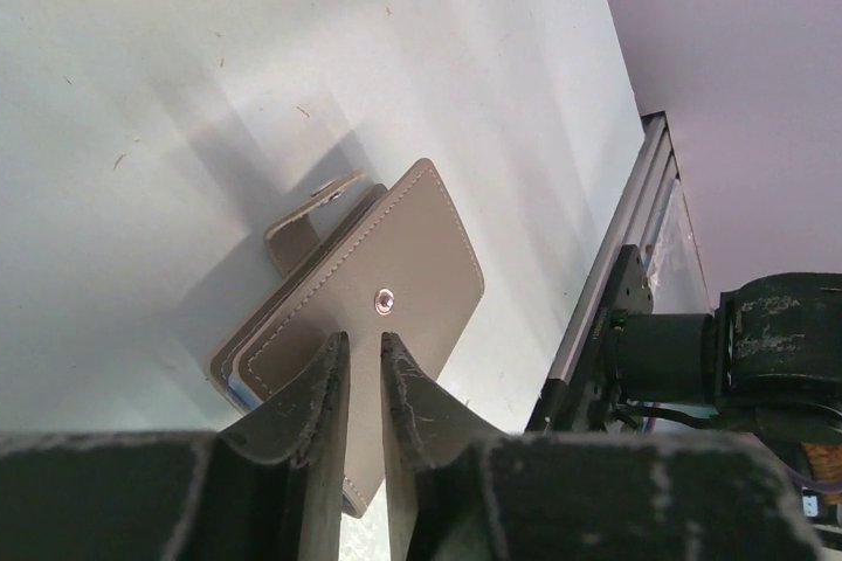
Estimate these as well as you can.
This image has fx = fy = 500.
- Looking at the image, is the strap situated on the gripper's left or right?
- Aligning the TCP with the strap requires a shift to the left.
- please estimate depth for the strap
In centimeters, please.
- Looking through the camera, the strap is about 17.3 cm away.
